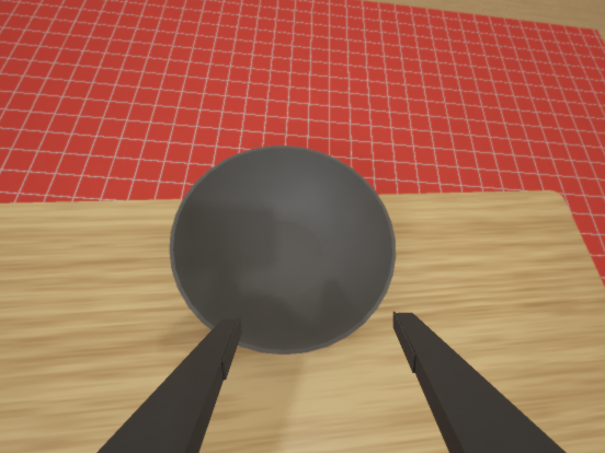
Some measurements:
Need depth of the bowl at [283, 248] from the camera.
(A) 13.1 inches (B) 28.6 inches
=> A
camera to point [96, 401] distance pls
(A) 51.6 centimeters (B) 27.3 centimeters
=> B
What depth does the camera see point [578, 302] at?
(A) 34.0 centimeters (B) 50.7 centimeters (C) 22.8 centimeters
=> A
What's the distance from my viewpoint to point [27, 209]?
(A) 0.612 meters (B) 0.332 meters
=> B
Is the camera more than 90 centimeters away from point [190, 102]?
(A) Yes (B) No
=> B
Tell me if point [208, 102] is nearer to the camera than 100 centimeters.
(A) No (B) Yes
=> B
